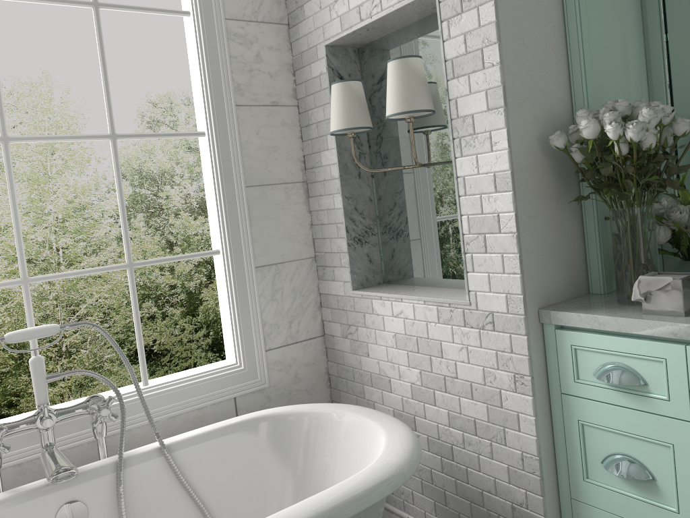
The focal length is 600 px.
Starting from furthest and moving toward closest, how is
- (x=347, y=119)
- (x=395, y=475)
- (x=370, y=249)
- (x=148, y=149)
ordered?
(x=148, y=149) > (x=370, y=249) > (x=347, y=119) > (x=395, y=475)

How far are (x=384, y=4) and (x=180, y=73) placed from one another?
609 cm

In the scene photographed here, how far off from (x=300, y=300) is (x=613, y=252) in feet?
4.74

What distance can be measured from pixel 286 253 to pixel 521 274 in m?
1.22

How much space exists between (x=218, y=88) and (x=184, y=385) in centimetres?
128

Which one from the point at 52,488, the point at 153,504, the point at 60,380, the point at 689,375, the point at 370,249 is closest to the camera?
the point at 689,375

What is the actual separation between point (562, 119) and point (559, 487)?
49.0 inches

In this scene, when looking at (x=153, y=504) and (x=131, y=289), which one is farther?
(x=131, y=289)

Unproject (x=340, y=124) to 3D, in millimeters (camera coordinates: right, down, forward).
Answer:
(-18, -441, 2407)

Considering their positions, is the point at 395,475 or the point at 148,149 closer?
the point at 395,475

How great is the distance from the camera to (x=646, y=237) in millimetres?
1829

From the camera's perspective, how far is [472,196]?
2.04 metres

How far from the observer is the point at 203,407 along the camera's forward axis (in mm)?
2542

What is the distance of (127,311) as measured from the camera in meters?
7.33

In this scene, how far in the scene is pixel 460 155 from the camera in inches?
81.0

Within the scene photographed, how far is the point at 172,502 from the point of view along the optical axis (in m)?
2.15

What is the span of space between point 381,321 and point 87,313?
5579 mm

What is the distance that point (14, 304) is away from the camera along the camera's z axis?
261 inches

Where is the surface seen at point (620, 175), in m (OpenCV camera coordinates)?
(0.84, -0.18, 1.82)

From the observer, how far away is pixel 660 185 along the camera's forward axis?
186 cm

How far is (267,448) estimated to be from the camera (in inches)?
92.4

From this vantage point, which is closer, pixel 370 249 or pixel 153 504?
pixel 153 504

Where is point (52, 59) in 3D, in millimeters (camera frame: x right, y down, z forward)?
(-3385, -2020, 6903)
